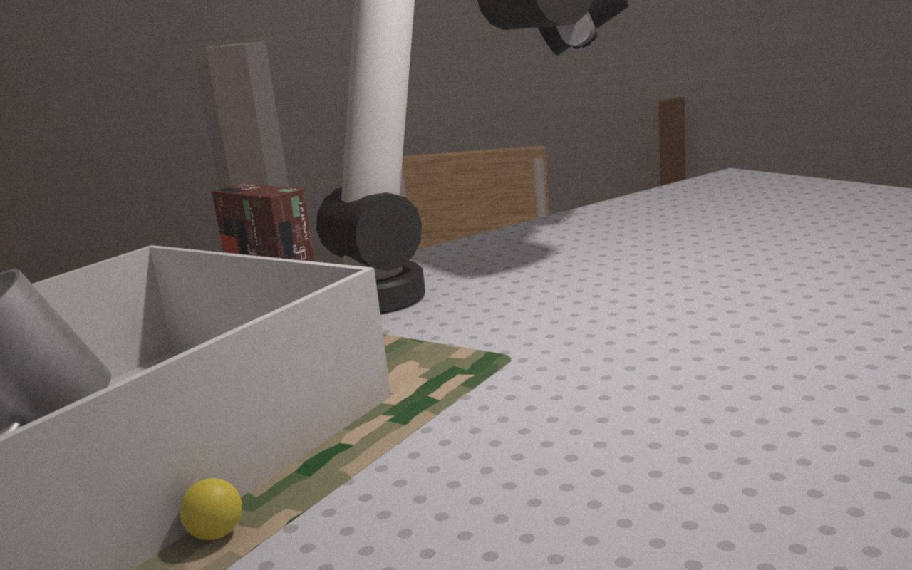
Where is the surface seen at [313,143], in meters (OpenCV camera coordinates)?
(-0.658, -0.651, 3.871)

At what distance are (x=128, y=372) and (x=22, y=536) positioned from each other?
40.0 centimetres

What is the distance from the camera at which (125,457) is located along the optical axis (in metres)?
0.526

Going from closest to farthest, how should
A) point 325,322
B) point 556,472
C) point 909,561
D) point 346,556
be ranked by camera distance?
point 909,561, point 346,556, point 556,472, point 325,322

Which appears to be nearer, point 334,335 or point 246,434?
point 246,434

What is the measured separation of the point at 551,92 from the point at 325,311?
10.217 ft

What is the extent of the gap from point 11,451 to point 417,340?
46.0cm

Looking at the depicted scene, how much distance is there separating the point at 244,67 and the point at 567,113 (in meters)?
1.371

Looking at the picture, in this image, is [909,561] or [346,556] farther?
[346,556]

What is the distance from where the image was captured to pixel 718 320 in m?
0.845

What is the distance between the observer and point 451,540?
53.5cm

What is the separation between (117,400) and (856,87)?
3532 millimetres

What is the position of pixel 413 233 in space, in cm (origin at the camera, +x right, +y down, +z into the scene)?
(-4.9, -6.0, 97.1)

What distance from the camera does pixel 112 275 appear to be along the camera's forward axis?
837mm

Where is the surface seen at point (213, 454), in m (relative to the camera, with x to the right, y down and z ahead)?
(-0.169, 0.118, 0.585)

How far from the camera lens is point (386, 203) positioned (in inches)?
37.08

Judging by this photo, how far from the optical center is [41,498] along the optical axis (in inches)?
18.98

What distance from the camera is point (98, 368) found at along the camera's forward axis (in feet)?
1.839

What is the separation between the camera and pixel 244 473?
0.610m

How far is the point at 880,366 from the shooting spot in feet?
2.331

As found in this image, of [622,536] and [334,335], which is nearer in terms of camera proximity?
[622,536]

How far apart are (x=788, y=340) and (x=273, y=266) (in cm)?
48.0

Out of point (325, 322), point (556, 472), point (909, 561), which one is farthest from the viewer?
point (325, 322)
